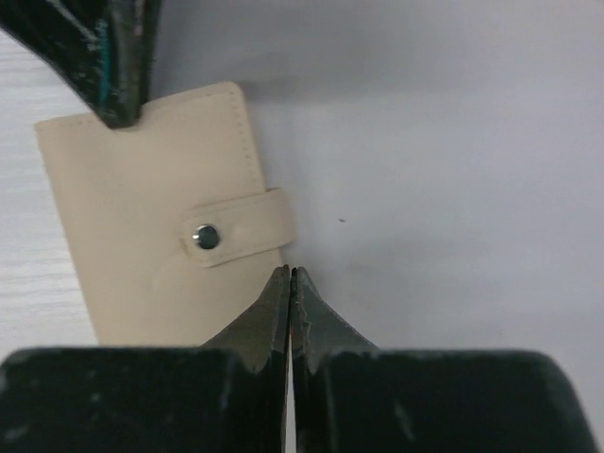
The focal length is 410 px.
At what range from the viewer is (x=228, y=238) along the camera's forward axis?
150mm

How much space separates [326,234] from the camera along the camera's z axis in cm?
17.8

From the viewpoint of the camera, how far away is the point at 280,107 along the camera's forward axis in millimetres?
168

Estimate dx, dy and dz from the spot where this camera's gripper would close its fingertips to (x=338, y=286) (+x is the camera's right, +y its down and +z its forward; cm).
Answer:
(2.1, 0.9, 3.3)

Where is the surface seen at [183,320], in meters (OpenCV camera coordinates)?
(-0.046, 0.036, 0.156)

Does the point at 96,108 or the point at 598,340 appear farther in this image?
the point at 598,340

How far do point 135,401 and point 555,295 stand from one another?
0.22m

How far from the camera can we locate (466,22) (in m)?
0.18

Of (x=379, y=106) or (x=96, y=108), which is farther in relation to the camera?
(x=379, y=106)

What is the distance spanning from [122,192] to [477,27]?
164 mm

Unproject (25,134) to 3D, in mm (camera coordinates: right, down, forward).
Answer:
(-105, -35, 152)

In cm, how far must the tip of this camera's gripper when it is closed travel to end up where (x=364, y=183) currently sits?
5.6

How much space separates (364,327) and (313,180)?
0.07m

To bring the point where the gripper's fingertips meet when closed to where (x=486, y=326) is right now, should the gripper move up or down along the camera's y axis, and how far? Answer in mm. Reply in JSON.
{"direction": "down", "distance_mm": 31}

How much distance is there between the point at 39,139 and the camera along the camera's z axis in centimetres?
14.5

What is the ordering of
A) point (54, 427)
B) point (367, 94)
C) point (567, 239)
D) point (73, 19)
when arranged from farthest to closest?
point (567, 239) > point (367, 94) > point (73, 19) > point (54, 427)

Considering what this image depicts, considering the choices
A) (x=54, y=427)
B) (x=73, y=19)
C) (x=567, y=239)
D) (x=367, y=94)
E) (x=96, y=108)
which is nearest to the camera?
(x=54, y=427)

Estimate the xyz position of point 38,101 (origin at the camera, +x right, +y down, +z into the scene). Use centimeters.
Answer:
(-10.0, -4.7, 15.1)

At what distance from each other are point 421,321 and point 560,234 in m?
0.08

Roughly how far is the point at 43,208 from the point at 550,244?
0.23 meters

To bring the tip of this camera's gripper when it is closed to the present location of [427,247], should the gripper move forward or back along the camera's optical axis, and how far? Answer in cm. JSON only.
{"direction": "forward", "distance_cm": 3.9}

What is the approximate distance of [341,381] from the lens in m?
0.03

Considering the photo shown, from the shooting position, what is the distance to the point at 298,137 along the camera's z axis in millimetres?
171

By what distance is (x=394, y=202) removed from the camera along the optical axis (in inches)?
7.19

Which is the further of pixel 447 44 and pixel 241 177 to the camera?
pixel 447 44

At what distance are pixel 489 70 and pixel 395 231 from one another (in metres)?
0.08

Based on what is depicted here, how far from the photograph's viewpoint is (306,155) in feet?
0.57
